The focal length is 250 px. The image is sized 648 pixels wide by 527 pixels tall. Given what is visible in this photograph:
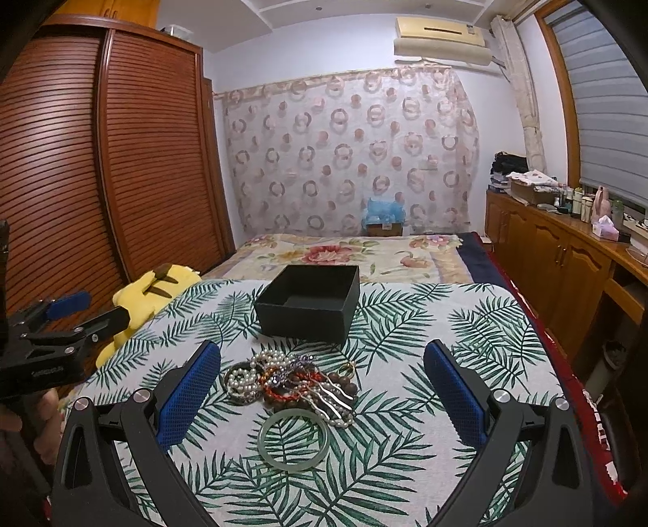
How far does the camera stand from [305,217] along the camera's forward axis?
2301 millimetres

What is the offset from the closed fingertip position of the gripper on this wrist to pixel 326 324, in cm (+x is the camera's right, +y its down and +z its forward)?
(0.3, 2.9, 18.7)

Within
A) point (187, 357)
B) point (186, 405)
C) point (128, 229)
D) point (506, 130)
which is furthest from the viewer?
point (506, 130)

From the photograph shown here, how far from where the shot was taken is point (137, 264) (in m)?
0.834

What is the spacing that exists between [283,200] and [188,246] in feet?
4.141

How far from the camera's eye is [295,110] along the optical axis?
1.875 m

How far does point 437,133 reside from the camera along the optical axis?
1.720 meters

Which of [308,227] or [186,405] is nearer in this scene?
[186,405]

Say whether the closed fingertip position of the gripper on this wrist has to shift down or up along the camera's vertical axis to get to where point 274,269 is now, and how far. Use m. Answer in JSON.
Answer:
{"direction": "up", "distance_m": 0.058}

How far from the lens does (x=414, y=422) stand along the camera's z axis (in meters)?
0.204

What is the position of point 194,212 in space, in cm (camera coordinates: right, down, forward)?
(-70.2, -33.6, 121.4)

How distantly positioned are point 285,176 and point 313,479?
7.520 feet

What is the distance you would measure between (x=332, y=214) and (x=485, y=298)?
6.489 feet

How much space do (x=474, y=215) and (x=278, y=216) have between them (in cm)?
186.8

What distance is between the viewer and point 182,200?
1108mm

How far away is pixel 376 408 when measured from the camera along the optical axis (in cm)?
22.8

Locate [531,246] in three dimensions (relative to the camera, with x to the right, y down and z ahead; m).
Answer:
(1.369, -0.176, 1.201)

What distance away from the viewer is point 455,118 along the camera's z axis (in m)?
1.613

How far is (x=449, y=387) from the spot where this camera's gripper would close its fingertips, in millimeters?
69

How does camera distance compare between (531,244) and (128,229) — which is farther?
(531,244)

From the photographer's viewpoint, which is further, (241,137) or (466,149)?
(241,137)

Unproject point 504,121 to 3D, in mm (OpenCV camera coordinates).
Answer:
(1636, -1372, 1476)

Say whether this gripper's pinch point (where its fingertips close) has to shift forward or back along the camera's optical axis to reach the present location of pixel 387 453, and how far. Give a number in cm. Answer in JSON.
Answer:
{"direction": "forward", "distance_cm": 5.0}

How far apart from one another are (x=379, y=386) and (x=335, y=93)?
2258 mm

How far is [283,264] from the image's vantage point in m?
1.323

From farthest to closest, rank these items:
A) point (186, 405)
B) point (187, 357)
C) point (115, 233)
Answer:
point (115, 233)
point (187, 357)
point (186, 405)

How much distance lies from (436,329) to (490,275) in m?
0.878
